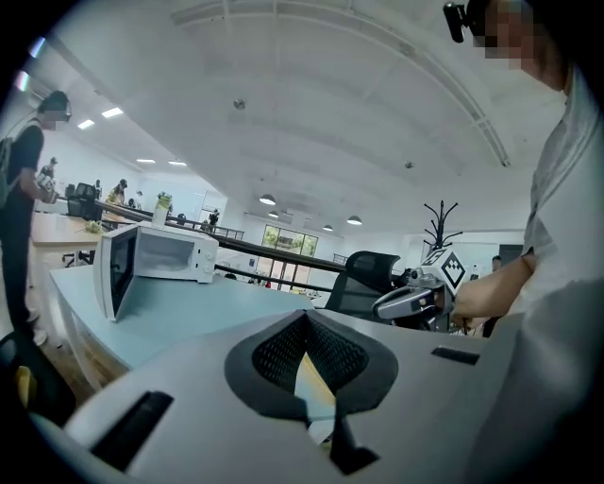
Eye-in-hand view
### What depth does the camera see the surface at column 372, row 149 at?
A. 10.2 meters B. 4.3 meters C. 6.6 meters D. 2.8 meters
D.

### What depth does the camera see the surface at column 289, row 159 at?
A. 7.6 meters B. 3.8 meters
B.

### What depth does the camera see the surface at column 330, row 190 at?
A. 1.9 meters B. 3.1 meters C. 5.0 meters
C.

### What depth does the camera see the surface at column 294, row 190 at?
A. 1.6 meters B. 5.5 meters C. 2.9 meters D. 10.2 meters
B.

